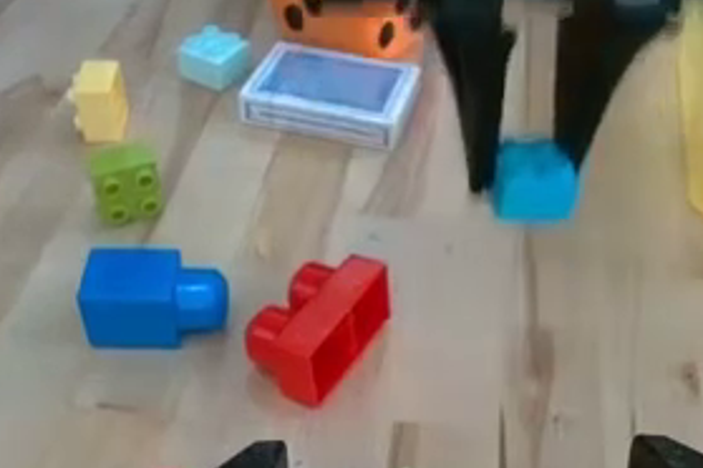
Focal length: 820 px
To crop this photo so the red block located at <311, 338> stays in but the blue block located at <154, 300> is cut off, which side should I trim from, left or right? Answer: left
Suppose someone at the camera is told the red block located at <311, 338> is leftward of the blue block located at <154, 300>. Were they told the truth? Answer: no
